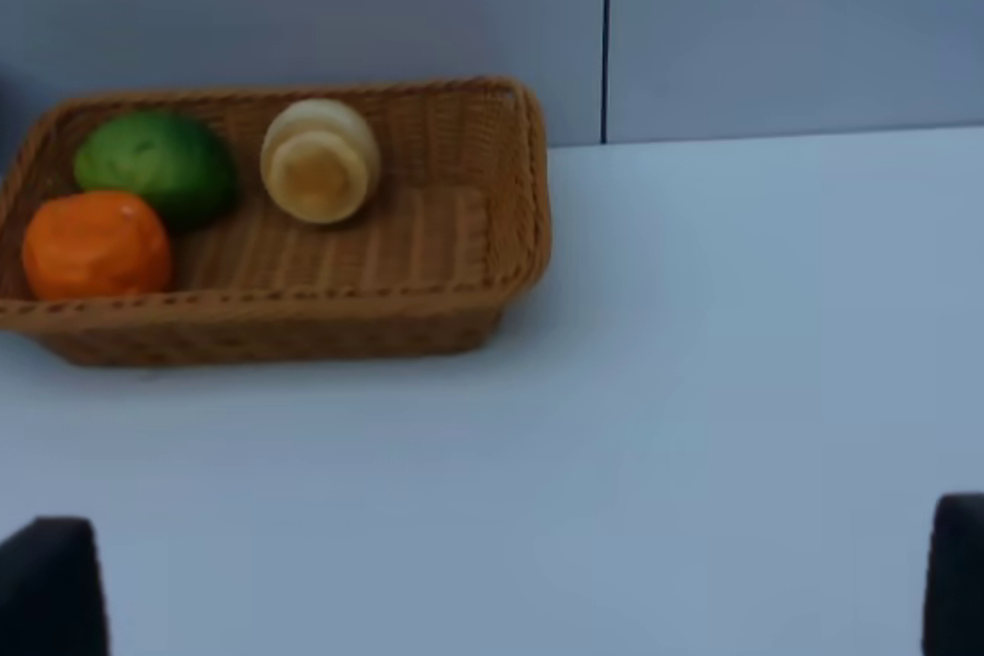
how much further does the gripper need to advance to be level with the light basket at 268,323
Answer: 373 mm.
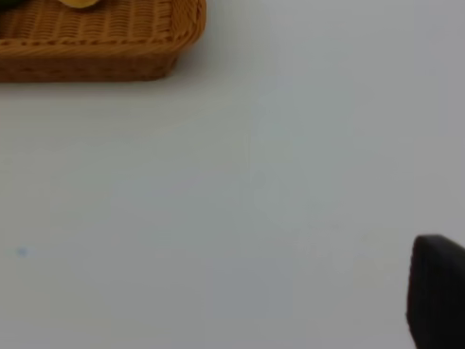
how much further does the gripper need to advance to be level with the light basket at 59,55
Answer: 379 mm.
